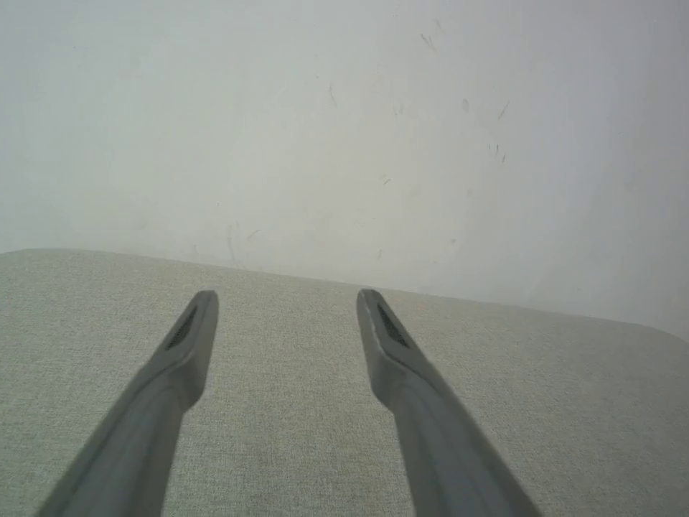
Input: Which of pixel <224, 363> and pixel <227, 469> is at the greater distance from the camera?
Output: Pixel <224, 363>.
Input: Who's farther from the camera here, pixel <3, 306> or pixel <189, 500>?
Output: Pixel <3, 306>.
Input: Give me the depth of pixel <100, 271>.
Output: ~36.8 cm.
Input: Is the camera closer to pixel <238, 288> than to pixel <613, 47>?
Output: Yes.
